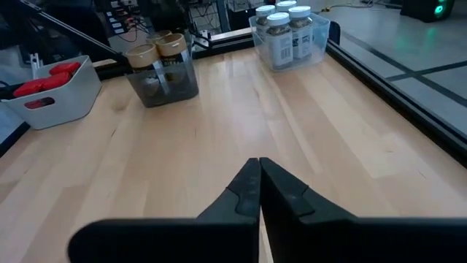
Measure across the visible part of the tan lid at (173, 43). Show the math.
Real span ≈ 5.5 cm
Opposite edges: (157, 49), (184, 40)
Apparent span = √((184 - 157)² + (49 - 40)²) = 28 px
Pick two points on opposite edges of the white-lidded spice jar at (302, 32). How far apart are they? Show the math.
Real span ≈ 3.9 cm
Opposite edges: (293, 33), (312, 31)
Apparent span = √((312 - 293)² + (33 - 31)²) = 19 px
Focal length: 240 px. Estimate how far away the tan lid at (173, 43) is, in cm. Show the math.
Distance from the camera = focal length × real span / apparent span = 240 × 5.5 / 28 = 47.1 cm
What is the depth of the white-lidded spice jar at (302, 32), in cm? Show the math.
Distance from the camera = focal length × real span / apparent span = 240 × 3.9 / 19 = 49.3 cm
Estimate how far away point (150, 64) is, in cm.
45.1
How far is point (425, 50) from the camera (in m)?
2.268
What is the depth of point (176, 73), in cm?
47.2
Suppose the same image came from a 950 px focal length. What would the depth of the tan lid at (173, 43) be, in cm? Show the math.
Distance from the camera = focal length × real span / apparent span = 950 × 5.5 / 28 = 186.6 cm
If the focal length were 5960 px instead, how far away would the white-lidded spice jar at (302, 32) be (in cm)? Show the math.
Distance from the camera = focal length × real span / apparent span = 5960 × 3.9 / 19 = 1223.4 cm
